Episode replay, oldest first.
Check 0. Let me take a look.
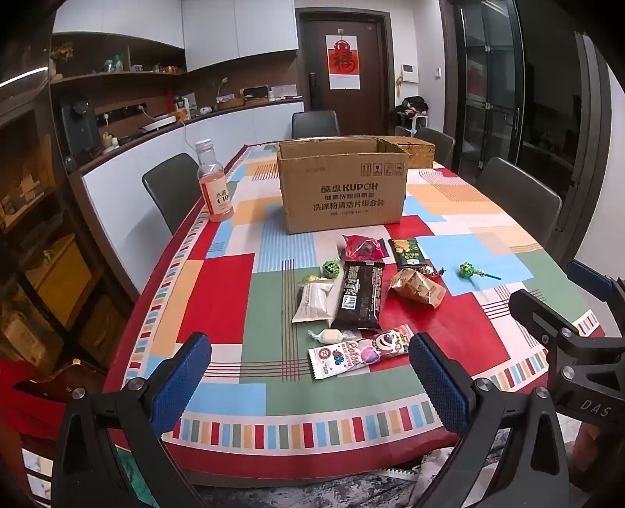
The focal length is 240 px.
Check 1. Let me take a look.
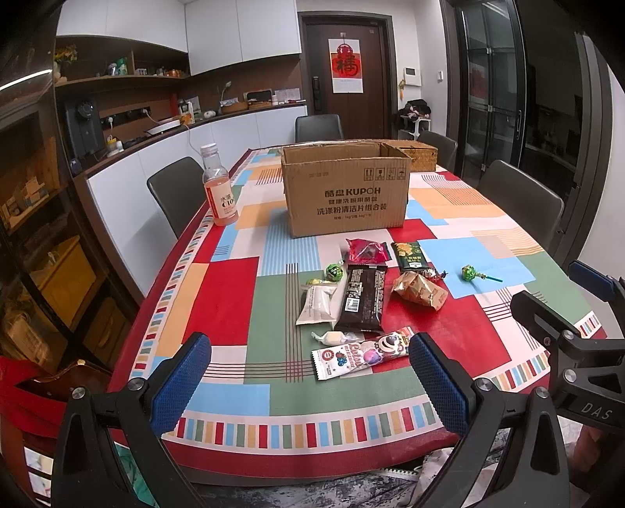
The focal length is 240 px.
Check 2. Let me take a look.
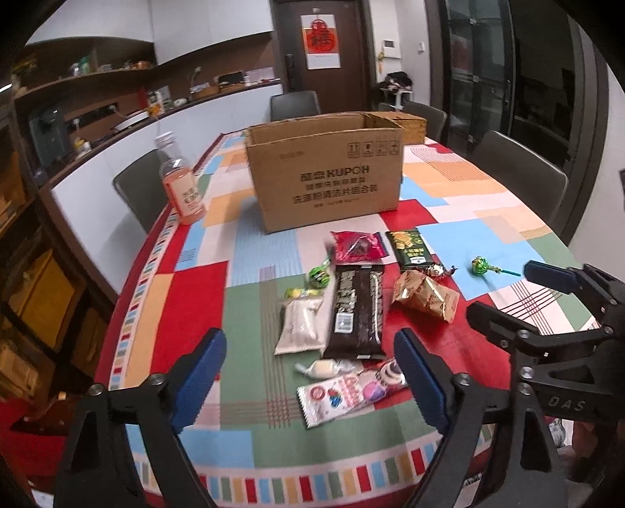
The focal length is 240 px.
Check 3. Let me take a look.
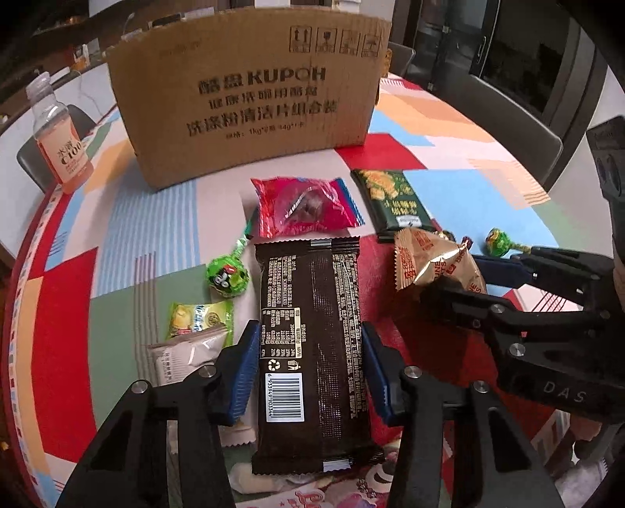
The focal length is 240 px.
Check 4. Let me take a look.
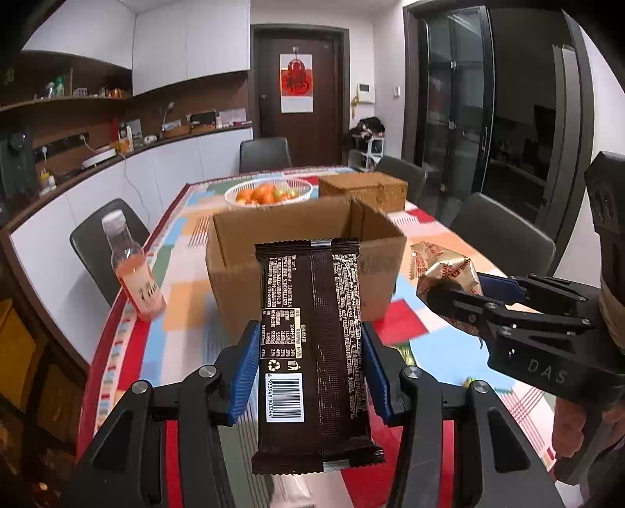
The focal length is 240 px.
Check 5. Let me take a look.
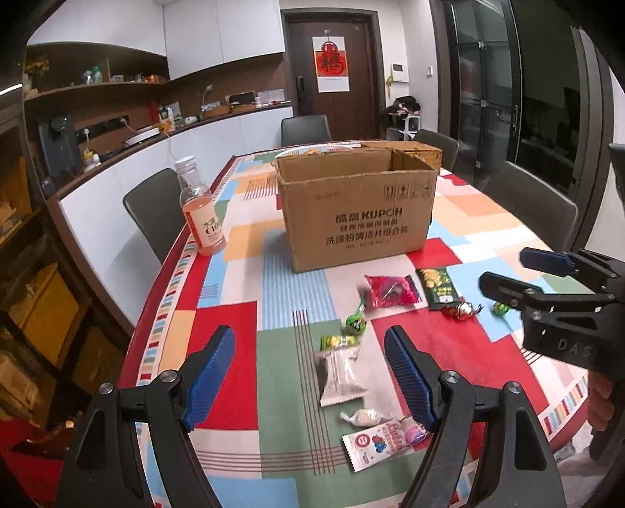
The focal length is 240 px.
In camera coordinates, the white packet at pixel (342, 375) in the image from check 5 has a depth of 219 millimetres.
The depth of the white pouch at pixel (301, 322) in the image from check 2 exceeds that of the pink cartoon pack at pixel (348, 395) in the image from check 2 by 45 millimetres.
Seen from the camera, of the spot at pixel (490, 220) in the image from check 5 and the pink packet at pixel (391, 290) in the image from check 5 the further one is the spot at pixel (490, 220) in the image from check 5.
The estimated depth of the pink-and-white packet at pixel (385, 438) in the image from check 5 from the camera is 173 millimetres.
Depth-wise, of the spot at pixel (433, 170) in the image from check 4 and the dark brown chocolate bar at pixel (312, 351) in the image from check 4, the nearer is the dark brown chocolate bar at pixel (312, 351) in the image from check 4.
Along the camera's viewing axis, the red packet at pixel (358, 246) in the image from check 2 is 312 millimetres out.
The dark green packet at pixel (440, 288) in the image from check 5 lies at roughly 307 millimetres from the camera.
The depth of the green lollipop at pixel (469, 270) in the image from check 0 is 321 millimetres.
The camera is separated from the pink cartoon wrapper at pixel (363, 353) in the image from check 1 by 253 millimetres.
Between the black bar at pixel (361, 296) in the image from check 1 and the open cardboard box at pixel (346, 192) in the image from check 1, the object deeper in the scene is the open cardboard box.
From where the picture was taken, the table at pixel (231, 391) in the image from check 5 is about 235 millimetres away.
